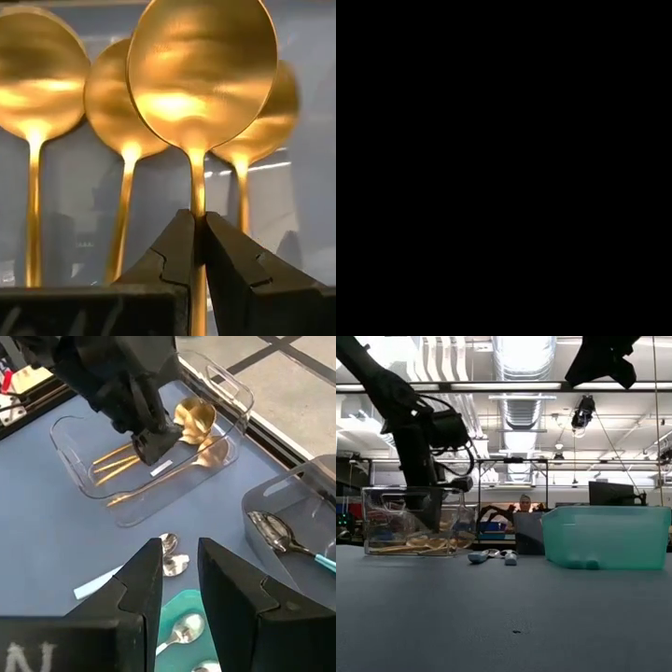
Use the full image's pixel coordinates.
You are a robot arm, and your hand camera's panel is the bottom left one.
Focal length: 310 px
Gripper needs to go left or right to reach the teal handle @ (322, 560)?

Right

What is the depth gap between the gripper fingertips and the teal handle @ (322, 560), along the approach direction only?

21.3 centimetres

